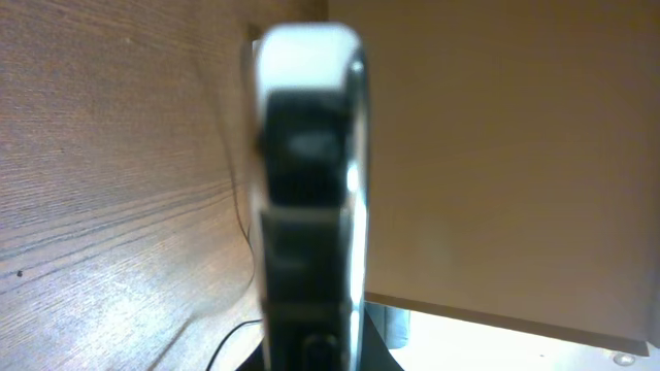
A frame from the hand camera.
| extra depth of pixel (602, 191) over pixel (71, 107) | 46cm |
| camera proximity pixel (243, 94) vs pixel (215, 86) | Pixel (215, 86) |
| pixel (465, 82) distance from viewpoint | 73cm |
